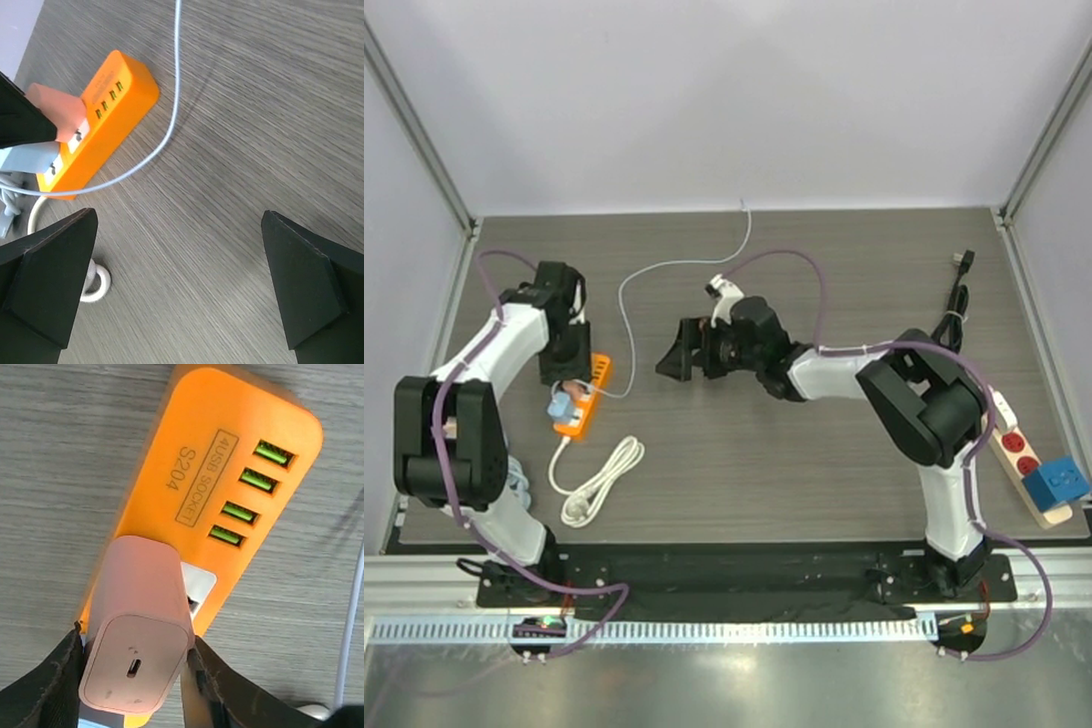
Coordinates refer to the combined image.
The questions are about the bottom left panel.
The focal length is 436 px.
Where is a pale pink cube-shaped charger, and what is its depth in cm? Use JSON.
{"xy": [143, 606], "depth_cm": 11.9}
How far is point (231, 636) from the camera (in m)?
0.216
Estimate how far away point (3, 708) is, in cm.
8.2
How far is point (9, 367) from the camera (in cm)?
15.0
